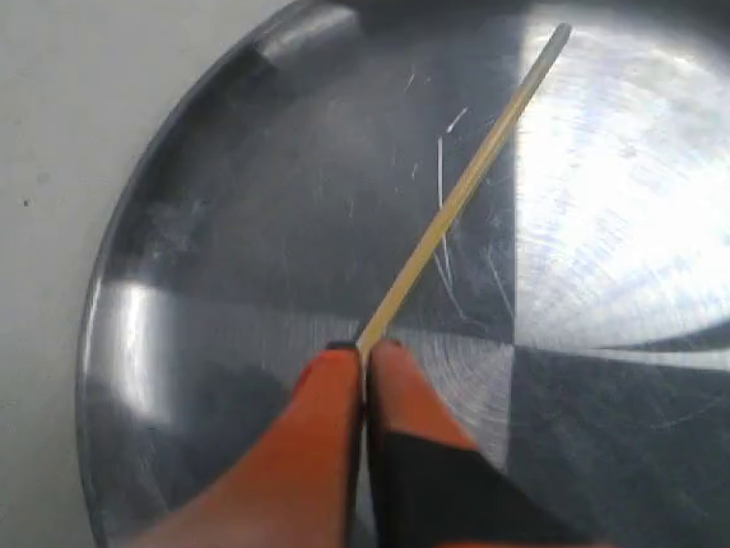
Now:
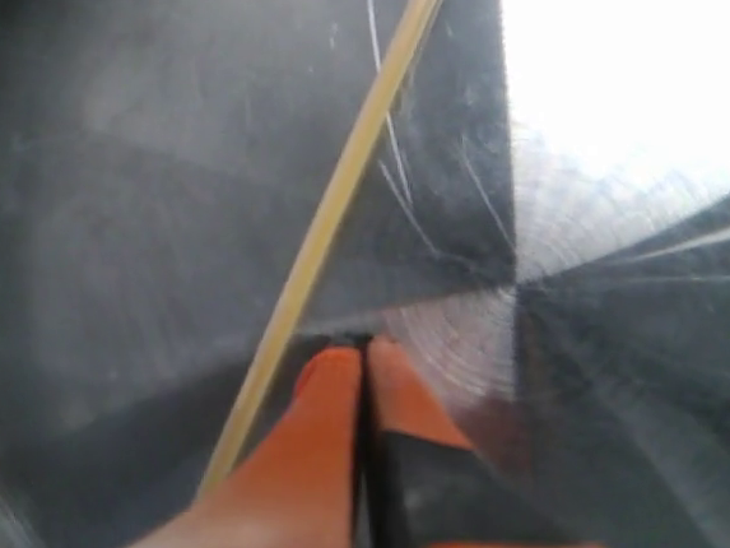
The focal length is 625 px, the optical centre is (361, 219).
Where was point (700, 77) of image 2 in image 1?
[643, 231]
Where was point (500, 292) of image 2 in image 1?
[502, 348]
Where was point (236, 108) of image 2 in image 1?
[345, 206]
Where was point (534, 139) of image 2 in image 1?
[535, 254]
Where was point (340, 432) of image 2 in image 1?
on the gripper
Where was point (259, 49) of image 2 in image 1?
[366, 172]
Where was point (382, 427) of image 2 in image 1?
on the gripper
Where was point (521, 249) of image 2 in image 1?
[520, 322]
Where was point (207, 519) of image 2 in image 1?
on the gripper
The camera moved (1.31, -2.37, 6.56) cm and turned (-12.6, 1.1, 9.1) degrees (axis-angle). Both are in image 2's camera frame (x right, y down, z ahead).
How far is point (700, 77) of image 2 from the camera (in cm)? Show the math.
In image 1: (643, 231)
Lens distortion: small
Corrected for the turn = (643, 231) rotated by (12.6, -1.1, -9.1) degrees = (624, 48)
Parallax in x = 624 - 700 = -76 px
Pixels from centre = 624 - 361 = 263 px
Depth = (focal length * move right - pixels from centre * move ahead) / parallax = (625 * 1.31 - 263 * 6.56) / (-76) = (818.75 - 1725.28) / (-76) = -906.53 / (-76) = 11.9 cm
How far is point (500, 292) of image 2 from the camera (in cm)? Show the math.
In image 1: (502, 348)
Lens distortion: small
Corrected for the turn = (502, 348) rotated by (12.6, -1.1, -9.1) degrees = (495, 187)
Parallax in y = 187 - 292 = -105 px
Pixels from centre = 187 - 219 = -32 px
Depth = (focal length * move down - pixels from centre * move ahead) / parallax = (625 * (-2.37) - (-32) * 6.56) / (-105) = (-1481.25 - (-209.92)) / (-105) = -1271.33 / (-105) = 12.1 cm
